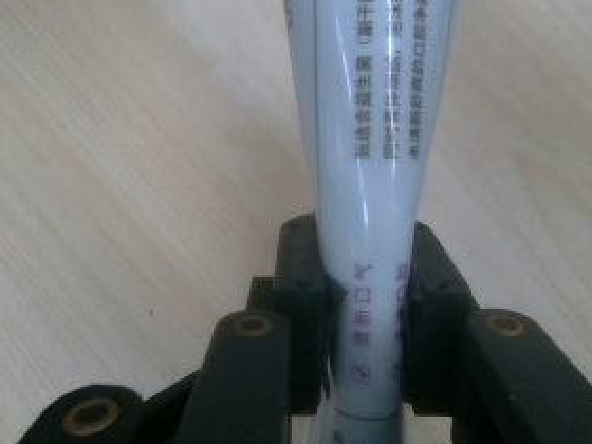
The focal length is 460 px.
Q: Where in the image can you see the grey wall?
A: grey wall not found
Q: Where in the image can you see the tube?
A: [375, 157]
